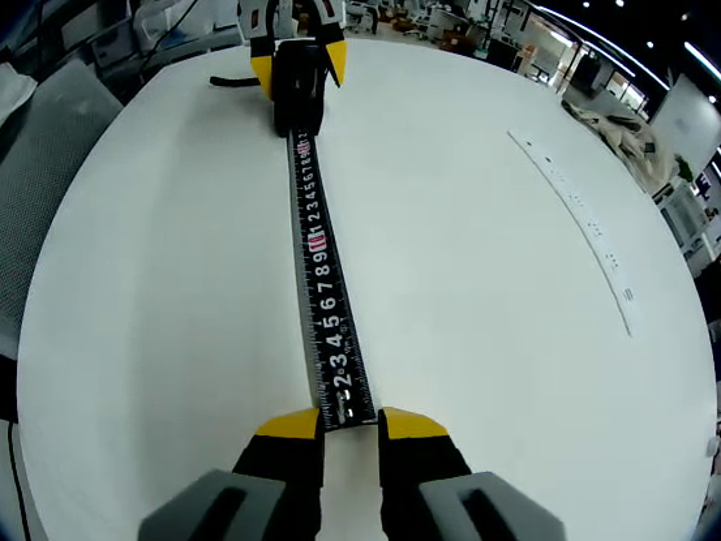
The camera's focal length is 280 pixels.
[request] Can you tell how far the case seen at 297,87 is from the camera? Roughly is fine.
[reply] 189 mm
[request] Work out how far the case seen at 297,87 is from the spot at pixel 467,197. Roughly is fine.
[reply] 171 mm
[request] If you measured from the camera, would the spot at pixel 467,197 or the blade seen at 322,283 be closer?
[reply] the blade seen at 322,283
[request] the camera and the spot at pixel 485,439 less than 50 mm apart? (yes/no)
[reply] no
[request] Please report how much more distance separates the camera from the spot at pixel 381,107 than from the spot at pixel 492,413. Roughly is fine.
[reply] 149 mm
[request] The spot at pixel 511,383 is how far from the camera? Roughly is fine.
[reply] 143 mm
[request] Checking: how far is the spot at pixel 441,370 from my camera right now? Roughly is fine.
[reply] 144 mm
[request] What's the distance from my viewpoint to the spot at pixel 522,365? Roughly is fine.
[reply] 150 mm
